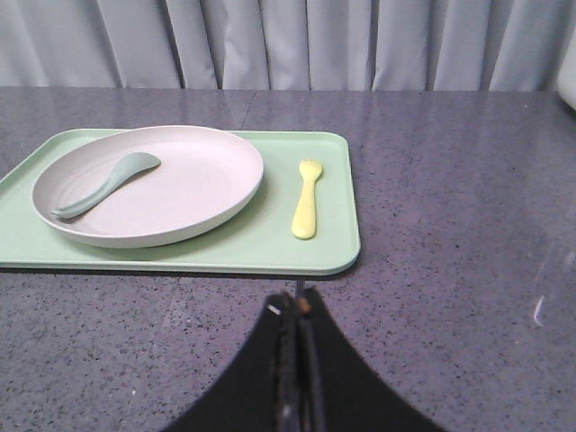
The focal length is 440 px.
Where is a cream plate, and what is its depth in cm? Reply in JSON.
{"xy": [209, 175], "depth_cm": 50.4}
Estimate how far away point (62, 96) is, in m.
0.748
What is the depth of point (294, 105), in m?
0.697
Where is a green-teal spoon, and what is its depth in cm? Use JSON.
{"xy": [132, 164], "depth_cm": 49.5}
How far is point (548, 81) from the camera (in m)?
0.717
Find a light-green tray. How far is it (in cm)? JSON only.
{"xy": [255, 243], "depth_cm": 40.1}
